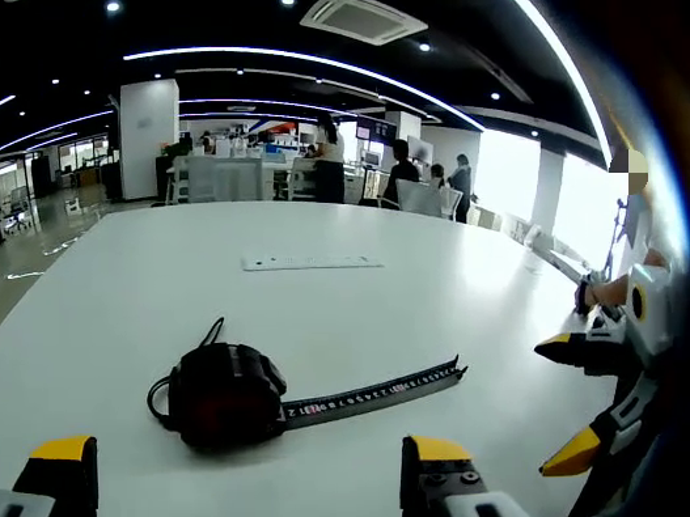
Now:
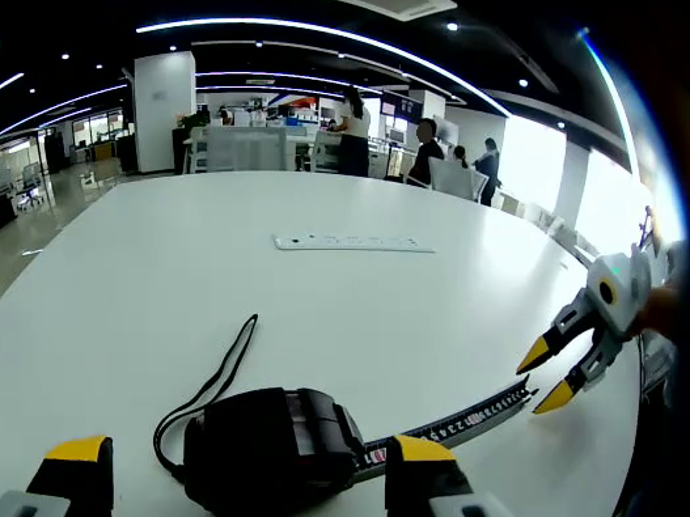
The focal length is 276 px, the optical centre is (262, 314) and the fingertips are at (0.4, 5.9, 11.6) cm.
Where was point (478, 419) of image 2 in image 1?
[402, 388]
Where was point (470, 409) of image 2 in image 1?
[395, 381]
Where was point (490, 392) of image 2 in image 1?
[419, 371]
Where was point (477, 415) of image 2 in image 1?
[402, 385]
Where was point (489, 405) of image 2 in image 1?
[414, 378]
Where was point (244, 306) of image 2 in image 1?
[212, 313]
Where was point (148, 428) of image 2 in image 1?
[142, 394]
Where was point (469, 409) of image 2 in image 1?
[393, 380]
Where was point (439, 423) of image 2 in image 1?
[364, 390]
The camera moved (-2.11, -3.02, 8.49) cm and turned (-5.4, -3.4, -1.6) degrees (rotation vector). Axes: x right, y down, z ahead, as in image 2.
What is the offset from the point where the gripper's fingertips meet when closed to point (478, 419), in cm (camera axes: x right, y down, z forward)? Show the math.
Same point in image 1: (402, 388)
Lens distortion: too large to triangulate
Depth by eye ≈ 16.4 cm
Right of the camera ≈ 18.0 cm
Down from the camera ≈ 8.7 cm
From the fingertips = (right, down, depth) − fingertips = (18.0, 8.7, 16.4) − (0.4, 5.9, 11.6) = (17.6, 2.8, 4.8) cm
Is that point where the fingertips would close? no
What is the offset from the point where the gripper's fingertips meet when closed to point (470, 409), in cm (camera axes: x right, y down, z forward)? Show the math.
Same point in image 1: (395, 381)
Lens distortion: too large to triangulate
Depth by eye ≈ 17.4 cm
Right of the camera ≈ 17.7 cm
Down from the camera ≈ 8.0 cm
From the fingertips = (right, down, depth) − fingertips = (17.7, 8.0, 17.4) − (0.4, 5.9, 11.6) = (17.3, 2.1, 5.8) cm
Is that point where the fingertips would close? no
